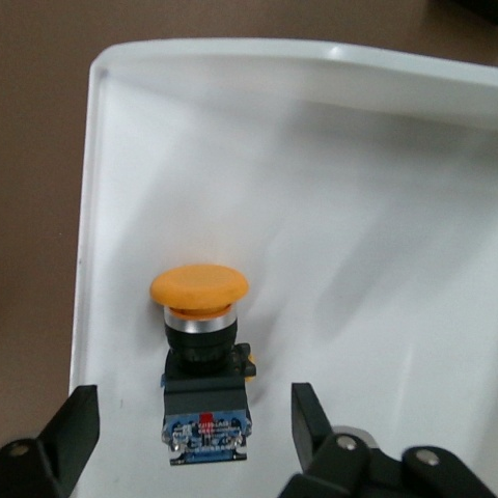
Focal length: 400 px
The off-center distance of the yellow button seen at [198, 358] from the gripper centerline is 2 millimetres to the right.
Per the wrist feed, pointing the jaws at the yellow button seen at [198, 358] needs a move up.
